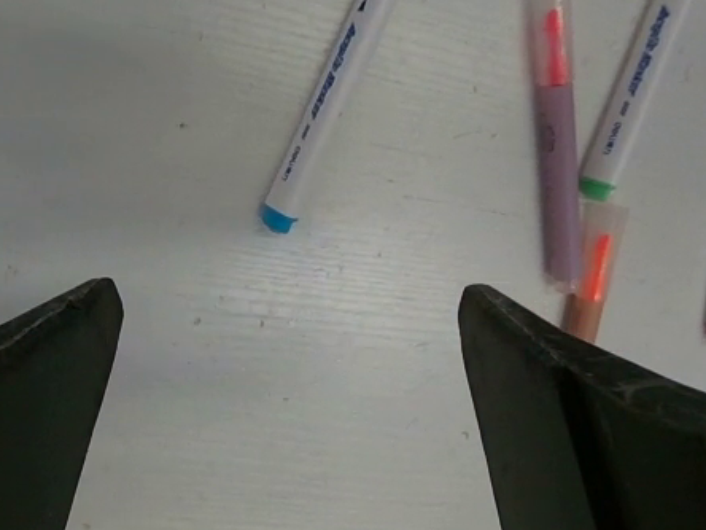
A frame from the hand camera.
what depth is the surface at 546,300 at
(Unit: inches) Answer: Approximately 10.2 inches.
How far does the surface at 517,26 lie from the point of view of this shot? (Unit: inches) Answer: Approximately 8.7 inches.
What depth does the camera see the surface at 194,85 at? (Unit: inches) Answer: Approximately 7.8 inches.
